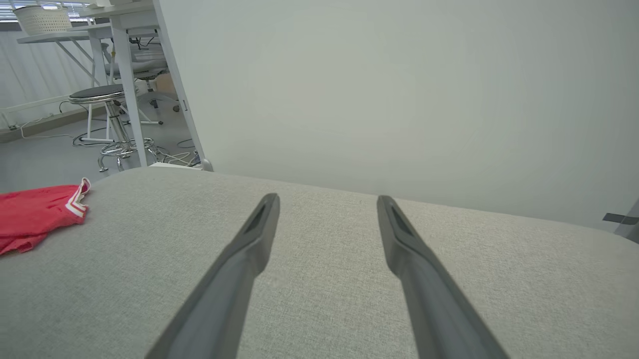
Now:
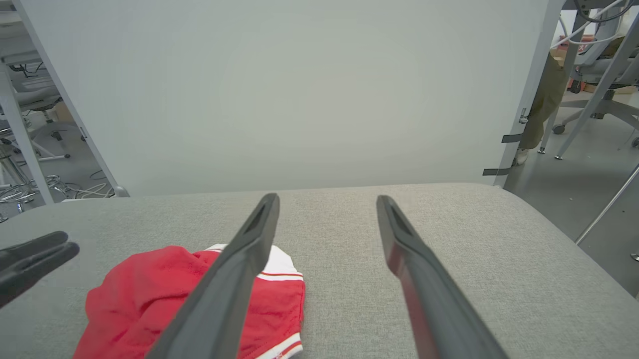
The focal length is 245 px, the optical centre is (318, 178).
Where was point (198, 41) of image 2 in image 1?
[307, 28]
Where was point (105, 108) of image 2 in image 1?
[207, 86]
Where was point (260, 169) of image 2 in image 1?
[340, 167]
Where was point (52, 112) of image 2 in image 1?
[153, 83]
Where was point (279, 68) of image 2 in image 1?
[387, 64]
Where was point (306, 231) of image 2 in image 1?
hidden
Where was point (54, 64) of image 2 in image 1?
[171, 39]
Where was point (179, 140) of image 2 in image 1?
[268, 125]
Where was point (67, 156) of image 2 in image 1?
[160, 123]
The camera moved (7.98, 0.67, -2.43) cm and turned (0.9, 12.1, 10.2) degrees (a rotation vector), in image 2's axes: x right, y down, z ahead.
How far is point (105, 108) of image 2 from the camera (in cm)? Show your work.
Match in image 1: (207, 86)
Lens distortion: too large to triangulate
Estimated depth ≈ 66.8 cm
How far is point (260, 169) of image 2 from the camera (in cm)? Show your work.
Match in image 1: (340, 167)
Lens distortion: small
Without the rotation = (340, 167) rotated by (-0.9, -12.1, -10.2) degrees = (286, 172)
Parallax in x = 286 - 260 = 26 px
Pixels from centre = 286 - 318 = -32 px
Depth = (focal length * move right - pixels from centre * move ahead) / parallax = (245 * 7.98 - (-32) * (-2.43)) / 26 = (1955.1 - 77.76) / 26 = 1877.34 / 26 = 72.2 cm
